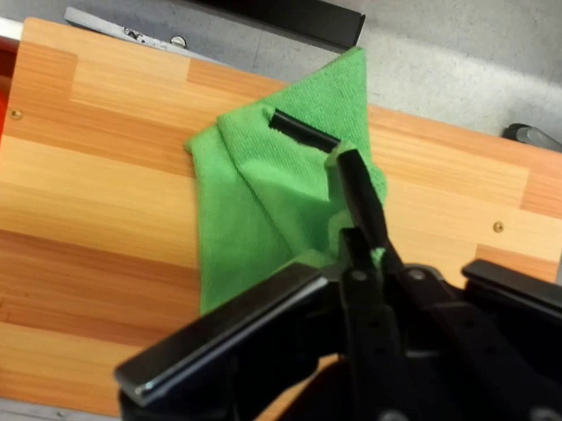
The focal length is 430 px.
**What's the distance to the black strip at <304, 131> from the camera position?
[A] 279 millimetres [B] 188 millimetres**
[A]

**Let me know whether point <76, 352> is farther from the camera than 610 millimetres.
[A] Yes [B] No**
[B]

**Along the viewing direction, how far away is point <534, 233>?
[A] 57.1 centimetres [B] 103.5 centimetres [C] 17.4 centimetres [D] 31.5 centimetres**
[D]

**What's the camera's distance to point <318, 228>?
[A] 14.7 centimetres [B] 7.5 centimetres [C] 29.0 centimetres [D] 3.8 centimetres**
[C]

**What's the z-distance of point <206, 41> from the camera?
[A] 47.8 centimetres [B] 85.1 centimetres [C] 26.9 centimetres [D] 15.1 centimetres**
[B]

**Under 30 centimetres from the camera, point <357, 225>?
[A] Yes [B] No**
[A]

